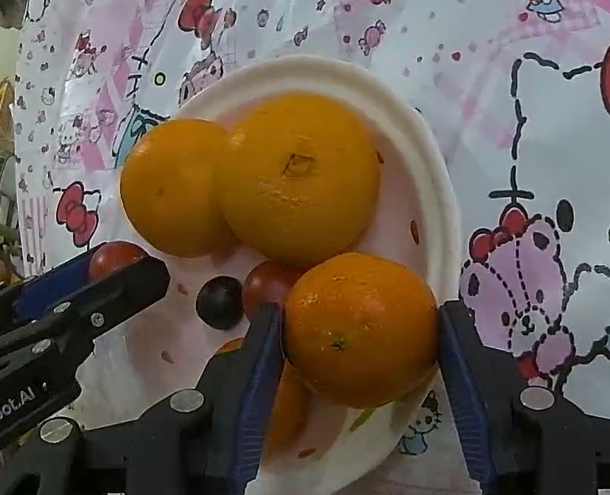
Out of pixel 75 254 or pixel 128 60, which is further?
pixel 128 60

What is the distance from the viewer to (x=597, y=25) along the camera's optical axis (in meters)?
0.12

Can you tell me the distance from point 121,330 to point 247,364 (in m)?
0.18

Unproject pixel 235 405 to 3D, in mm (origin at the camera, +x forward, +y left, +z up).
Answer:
(83, 14, -30)

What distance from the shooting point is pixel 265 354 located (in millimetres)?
100

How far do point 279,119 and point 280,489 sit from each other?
5.28 inches

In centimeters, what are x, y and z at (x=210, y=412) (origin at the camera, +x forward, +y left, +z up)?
(8.0, 1.8, -3.1)

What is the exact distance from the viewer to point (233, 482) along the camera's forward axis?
2.70 inches

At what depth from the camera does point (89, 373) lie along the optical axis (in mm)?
256

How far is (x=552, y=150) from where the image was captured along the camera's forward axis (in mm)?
128

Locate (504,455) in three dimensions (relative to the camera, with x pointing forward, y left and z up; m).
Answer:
(0.066, -0.032, -0.036)

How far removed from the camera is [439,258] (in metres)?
0.14

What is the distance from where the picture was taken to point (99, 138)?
0.30 metres

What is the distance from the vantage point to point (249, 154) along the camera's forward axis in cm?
15.7

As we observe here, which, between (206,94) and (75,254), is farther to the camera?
(75,254)

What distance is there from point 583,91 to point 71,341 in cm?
18.5

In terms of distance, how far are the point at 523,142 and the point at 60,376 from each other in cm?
16.3

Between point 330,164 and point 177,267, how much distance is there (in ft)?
0.41

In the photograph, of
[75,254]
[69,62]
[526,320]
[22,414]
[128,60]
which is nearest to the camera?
[22,414]

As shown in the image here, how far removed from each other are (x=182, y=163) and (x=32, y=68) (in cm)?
32.9

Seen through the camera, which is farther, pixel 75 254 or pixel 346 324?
pixel 75 254

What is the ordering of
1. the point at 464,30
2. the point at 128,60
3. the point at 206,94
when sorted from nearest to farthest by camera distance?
the point at 464,30 < the point at 206,94 < the point at 128,60

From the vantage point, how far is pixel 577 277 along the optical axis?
11.9 centimetres
